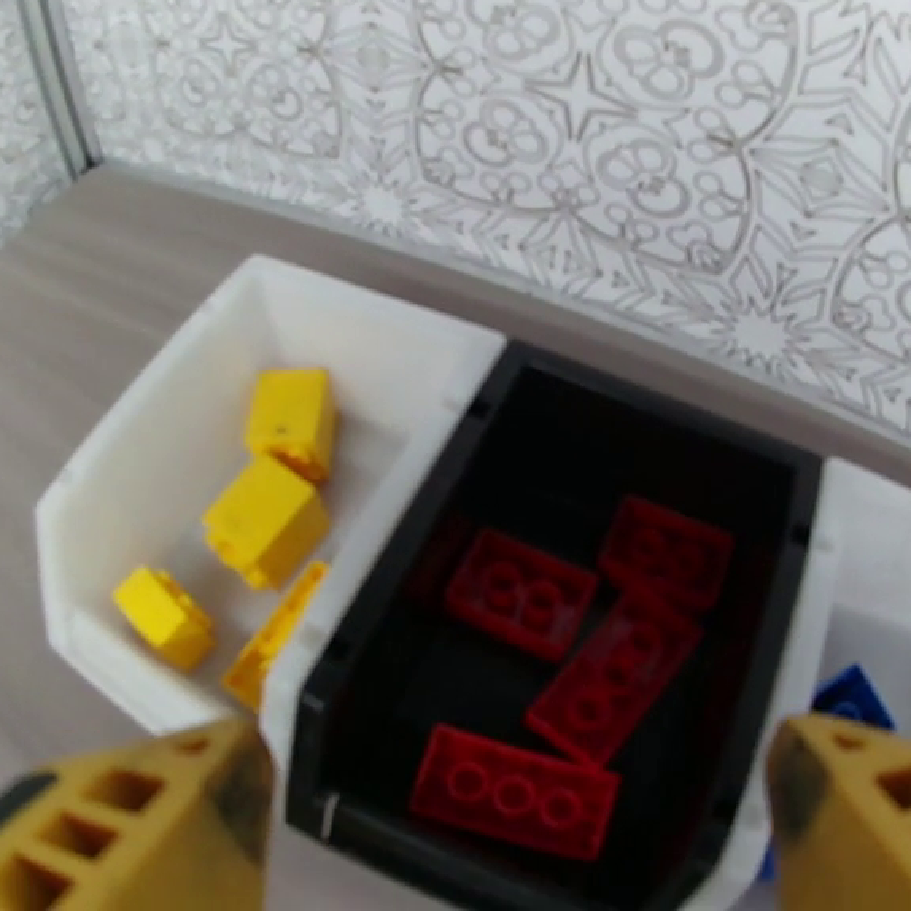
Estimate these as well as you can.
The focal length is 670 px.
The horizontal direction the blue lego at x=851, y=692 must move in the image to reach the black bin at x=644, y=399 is left.
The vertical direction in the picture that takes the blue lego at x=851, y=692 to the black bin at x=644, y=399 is up.
